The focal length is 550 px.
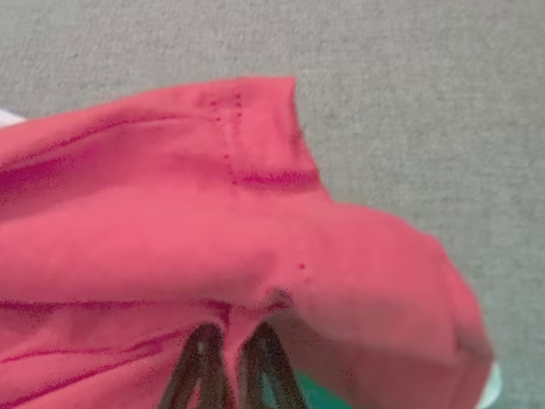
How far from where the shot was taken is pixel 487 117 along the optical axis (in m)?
0.172

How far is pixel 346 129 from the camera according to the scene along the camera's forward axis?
171 millimetres

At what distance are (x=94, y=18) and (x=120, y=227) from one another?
0.430ft

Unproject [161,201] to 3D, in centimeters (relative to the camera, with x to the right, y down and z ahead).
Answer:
(-2.4, -0.1, 11.9)

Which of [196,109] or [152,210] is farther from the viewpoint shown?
[196,109]

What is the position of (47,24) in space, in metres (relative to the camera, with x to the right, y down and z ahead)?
(-0.084, -0.067, 0.213)

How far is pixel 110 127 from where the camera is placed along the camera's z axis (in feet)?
0.436

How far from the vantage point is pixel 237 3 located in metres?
0.213

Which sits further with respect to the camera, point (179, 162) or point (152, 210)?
point (179, 162)

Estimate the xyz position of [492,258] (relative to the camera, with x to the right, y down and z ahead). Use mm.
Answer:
(55, 14, 143)

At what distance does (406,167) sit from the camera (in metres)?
0.161

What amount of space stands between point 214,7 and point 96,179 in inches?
4.17

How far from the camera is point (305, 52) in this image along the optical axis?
0.635 ft

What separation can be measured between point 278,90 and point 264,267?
0.062 metres

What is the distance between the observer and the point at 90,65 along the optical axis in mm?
193

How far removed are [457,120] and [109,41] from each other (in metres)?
0.120

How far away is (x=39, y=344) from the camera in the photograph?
0.112 metres

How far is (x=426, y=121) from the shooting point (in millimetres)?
172

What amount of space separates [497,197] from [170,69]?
0.356ft

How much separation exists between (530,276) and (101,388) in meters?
0.105
